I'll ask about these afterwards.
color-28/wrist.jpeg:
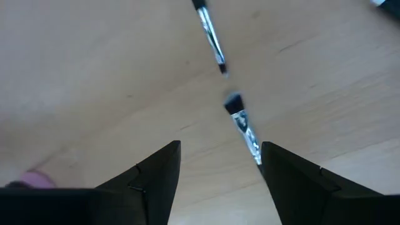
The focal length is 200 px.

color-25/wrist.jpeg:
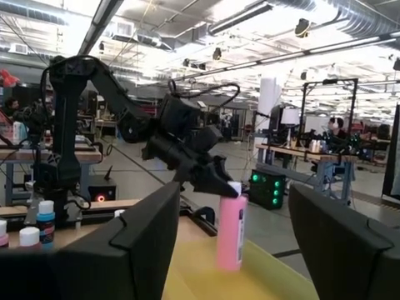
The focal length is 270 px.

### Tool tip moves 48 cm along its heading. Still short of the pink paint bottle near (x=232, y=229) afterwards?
No

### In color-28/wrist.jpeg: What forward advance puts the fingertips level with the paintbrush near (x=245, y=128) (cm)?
Approx. 2.8 cm

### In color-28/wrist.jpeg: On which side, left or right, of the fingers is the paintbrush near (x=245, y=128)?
Right

